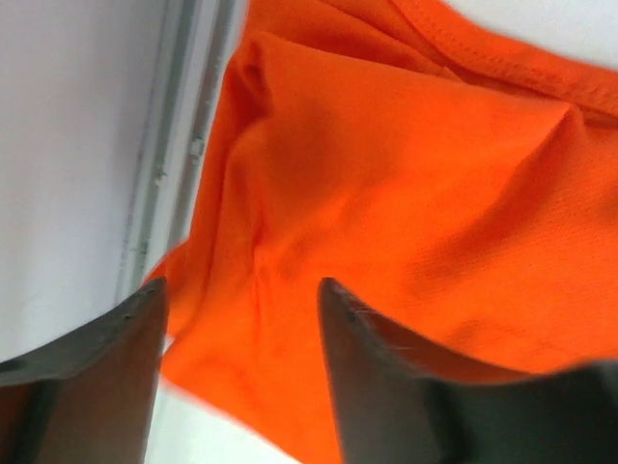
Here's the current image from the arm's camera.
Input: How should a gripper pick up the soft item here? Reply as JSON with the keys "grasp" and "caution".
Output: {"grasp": "pinch a raised fold between the two fingers and lift slowly", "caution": "avoid pressing hard into the surface underneath"}
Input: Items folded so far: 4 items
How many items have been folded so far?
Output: 4 items
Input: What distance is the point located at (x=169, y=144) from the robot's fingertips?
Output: Around 0.117 metres, I'd say.
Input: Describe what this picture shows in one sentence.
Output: A bright orange piece of fabric lies crumpled on a white surface, with two dark, blurry gripper fingers reaching in from the bottom and a pale panel with a grooved edge on the left.
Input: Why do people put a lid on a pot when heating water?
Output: A lid keeps heat and steam in, so the water boils sooner.
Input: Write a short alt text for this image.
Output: Gripper fingers above a rumpled orange cloth on a pale surface.
